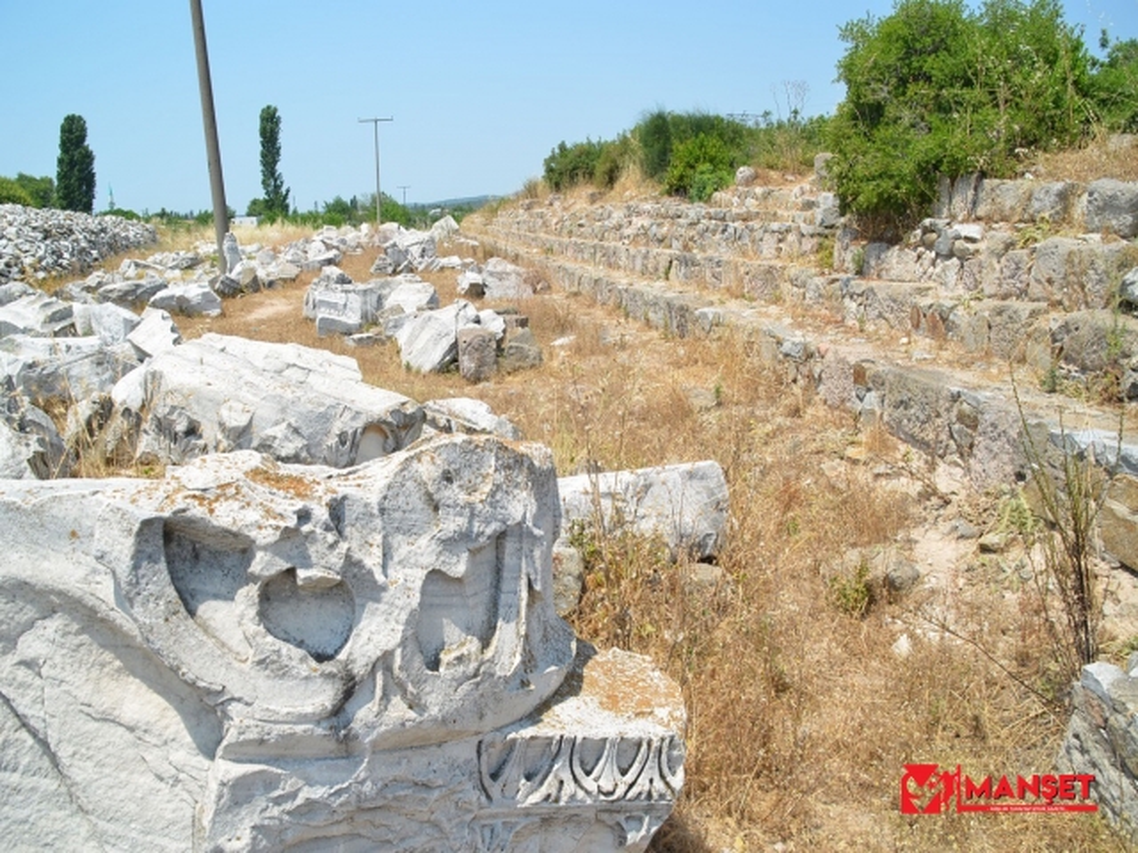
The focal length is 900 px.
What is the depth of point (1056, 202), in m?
6.082
